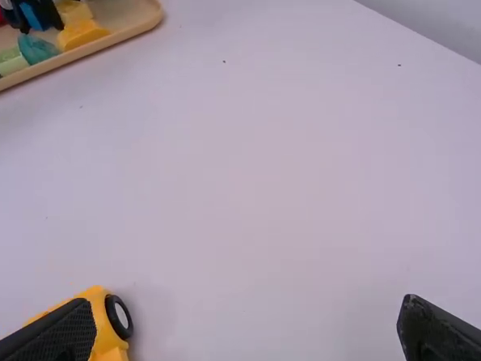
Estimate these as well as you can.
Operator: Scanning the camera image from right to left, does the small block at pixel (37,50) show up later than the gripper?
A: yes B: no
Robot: A
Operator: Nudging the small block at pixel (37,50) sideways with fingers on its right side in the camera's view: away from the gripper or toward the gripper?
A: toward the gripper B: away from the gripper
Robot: B
